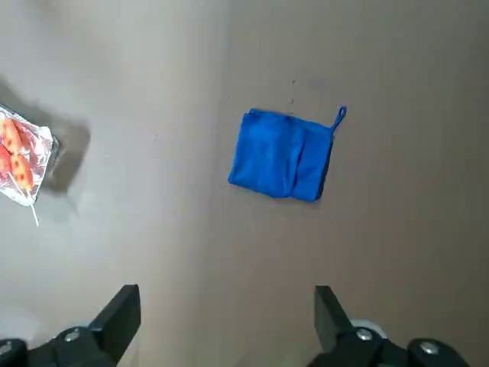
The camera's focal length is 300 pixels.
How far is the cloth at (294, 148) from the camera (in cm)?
55.7
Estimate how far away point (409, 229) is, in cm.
56.3
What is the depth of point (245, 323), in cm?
60.2
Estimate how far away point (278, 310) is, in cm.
59.5
